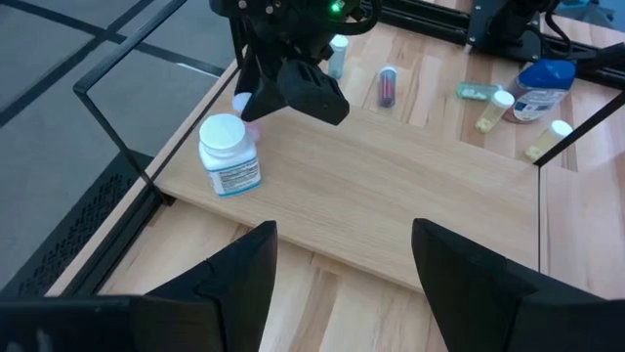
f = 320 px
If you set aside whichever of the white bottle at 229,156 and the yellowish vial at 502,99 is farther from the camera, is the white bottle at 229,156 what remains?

Yes.

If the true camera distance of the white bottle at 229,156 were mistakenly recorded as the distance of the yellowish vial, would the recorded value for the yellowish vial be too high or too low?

Too low.

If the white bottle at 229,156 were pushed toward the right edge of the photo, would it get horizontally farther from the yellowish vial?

No.

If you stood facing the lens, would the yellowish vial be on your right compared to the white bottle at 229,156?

No.

